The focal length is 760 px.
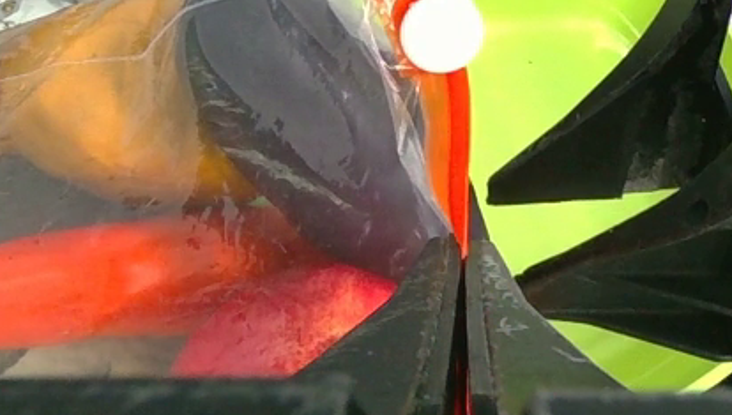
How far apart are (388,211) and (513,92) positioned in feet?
1.26

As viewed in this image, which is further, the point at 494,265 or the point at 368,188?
the point at 368,188

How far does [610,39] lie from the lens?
0.57 metres

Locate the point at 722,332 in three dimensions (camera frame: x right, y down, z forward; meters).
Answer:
(0.111, 0.040, 0.227)

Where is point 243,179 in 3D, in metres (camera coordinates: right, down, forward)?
(-0.025, -0.006, 0.163)

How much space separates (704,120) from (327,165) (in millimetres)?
163

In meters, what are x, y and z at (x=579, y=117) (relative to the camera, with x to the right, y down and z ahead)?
(0.075, -0.032, 0.258)

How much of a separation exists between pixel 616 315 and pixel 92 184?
159 millimetres

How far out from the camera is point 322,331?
150mm

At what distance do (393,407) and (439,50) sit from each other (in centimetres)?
8.9

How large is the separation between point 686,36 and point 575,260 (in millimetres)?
81

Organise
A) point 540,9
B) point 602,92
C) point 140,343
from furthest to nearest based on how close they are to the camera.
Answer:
point 540,9 > point 602,92 > point 140,343

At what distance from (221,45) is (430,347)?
0.324 feet

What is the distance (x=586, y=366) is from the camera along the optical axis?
82 millimetres

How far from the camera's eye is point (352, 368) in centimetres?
8.6

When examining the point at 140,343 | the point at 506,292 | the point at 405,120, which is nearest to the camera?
the point at 506,292

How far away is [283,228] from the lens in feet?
0.53

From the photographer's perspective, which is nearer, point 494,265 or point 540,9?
point 494,265

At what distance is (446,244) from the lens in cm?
13.5

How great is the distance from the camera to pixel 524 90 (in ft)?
1.69

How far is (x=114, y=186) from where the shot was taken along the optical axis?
0.17 meters

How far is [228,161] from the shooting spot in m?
0.16

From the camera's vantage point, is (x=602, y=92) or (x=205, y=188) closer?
(x=205, y=188)
